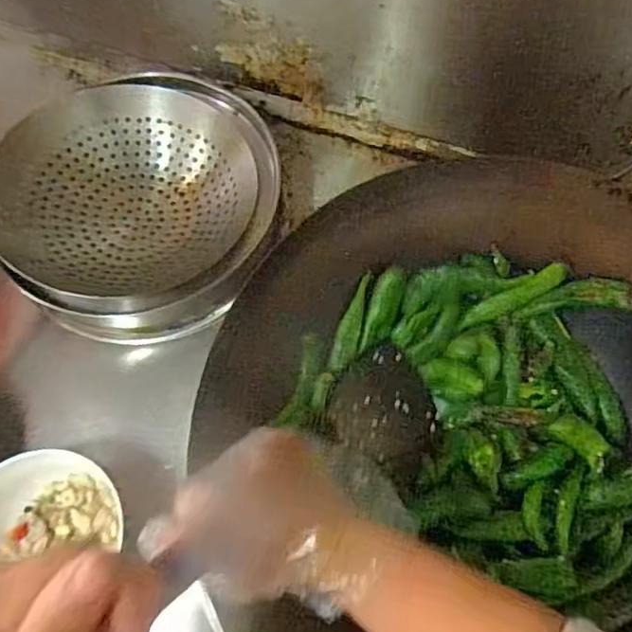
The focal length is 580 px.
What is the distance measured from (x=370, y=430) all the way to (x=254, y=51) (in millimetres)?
443

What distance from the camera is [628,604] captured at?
42.3cm

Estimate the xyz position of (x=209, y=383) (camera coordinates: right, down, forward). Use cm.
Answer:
(-7.9, 4.8, 45.4)

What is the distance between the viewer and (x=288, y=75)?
2.147 ft

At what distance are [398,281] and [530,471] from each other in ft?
0.619

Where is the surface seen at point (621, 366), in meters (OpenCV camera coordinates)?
(0.264, 0.041, 0.485)

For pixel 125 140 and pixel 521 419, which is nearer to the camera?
pixel 521 419

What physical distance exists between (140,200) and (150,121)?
3.82 inches

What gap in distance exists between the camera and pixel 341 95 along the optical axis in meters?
0.656

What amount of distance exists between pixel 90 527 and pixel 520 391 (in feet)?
1.331

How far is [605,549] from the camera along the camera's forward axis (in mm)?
434

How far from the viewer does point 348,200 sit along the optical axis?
481mm

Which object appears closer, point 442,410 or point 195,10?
point 442,410

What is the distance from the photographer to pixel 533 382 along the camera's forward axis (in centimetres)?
48.2

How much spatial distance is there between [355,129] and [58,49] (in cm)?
41.7

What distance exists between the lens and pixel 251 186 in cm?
64.9

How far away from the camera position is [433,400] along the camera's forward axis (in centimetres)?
52.0

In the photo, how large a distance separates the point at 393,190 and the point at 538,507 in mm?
279

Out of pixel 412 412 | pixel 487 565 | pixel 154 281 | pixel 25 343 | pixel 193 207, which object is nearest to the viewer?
pixel 487 565

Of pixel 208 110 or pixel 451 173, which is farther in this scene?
pixel 208 110

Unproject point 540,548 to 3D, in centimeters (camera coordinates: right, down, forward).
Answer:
(17.1, 17.2, 44.2)

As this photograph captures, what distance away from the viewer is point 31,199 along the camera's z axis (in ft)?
2.174

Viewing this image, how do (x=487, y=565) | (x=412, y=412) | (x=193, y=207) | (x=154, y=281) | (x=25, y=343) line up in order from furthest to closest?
(x=25, y=343) → (x=193, y=207) → (x=154, y=281) → (x=412, y=412) → (x=487, y=565)
